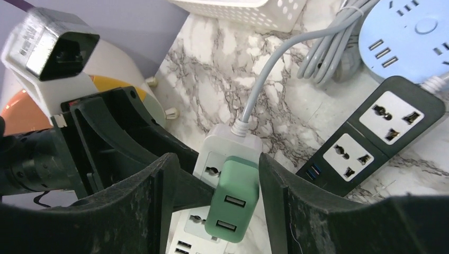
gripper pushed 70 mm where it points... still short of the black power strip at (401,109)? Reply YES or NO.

NO

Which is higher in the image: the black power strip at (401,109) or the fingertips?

the black power strip at (401,109)

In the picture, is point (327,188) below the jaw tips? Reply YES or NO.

YES

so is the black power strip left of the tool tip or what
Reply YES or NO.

NO

